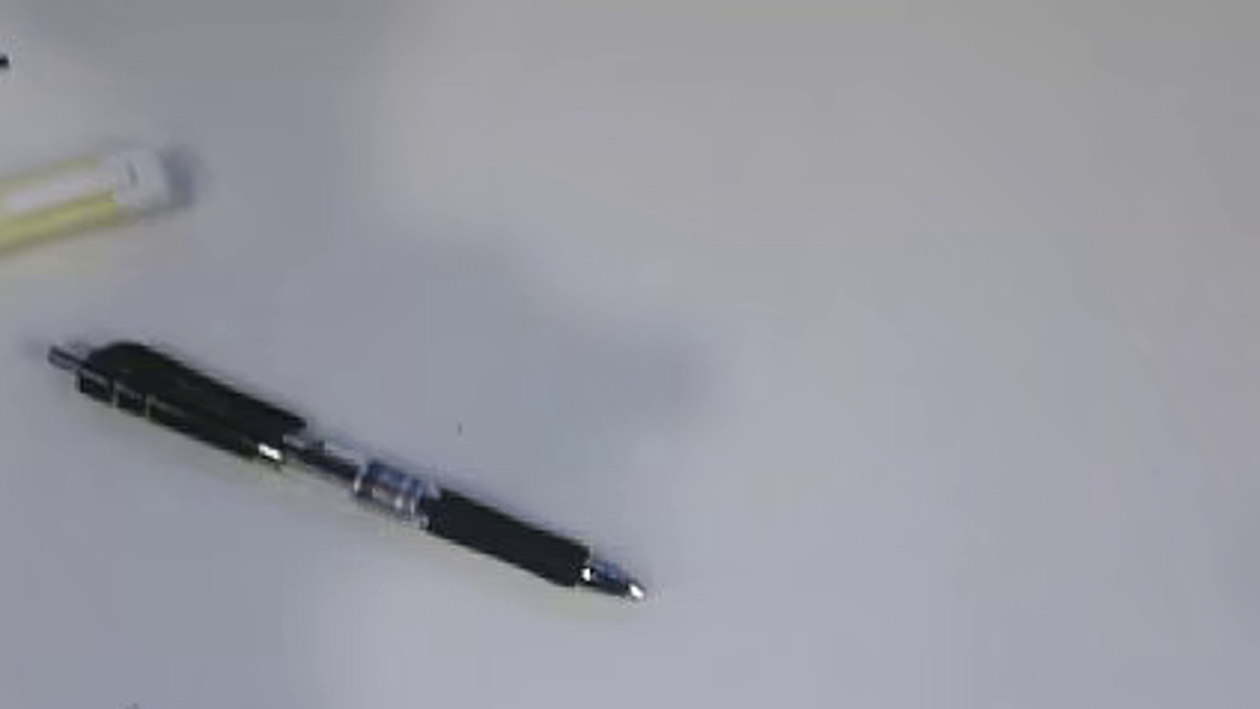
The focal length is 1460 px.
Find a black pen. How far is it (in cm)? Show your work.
Pixel: (138, 382)
Edges: (60, 348), (641, 589)
Size in pixels = √((641 − 60)² + (589 − 348)²) = 629 px
True size ≈ 14.6 cm
Distance from the camera = focal length × true size / size in pixels = 1460 × 14.6 / 629 = 33.9 cm
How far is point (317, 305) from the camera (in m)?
0.35
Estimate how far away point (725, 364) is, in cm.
36.9
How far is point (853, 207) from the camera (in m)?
0.38
